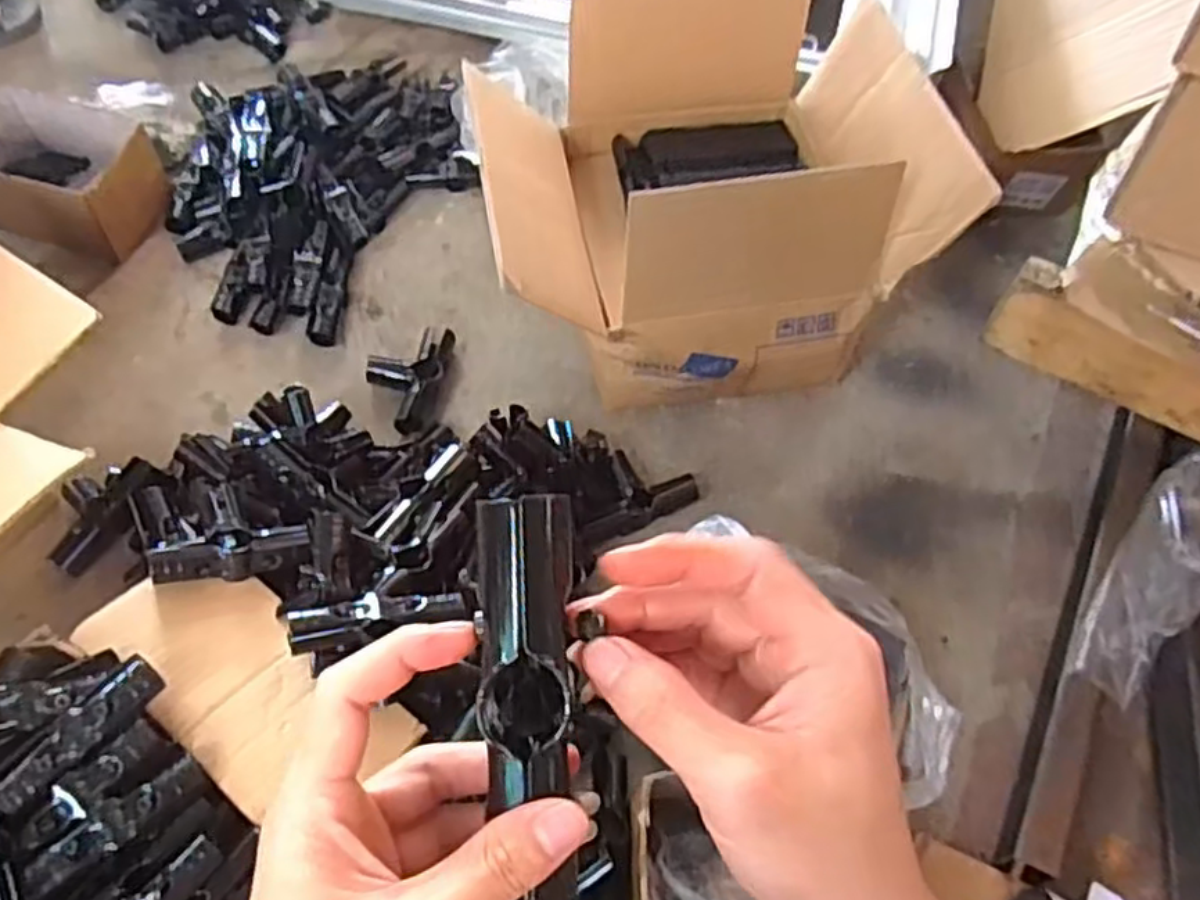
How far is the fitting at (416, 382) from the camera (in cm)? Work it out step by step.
Endpoints: (429, 332), (429, 431)
Physical size ≈ 11.0 cm
Size in the image = 431 - 332 = 99 px
Focal length ≈ 890 px
Distance = focal length × physical size / size in the image = 890 × 11.0 / 99 = 98.9 cm
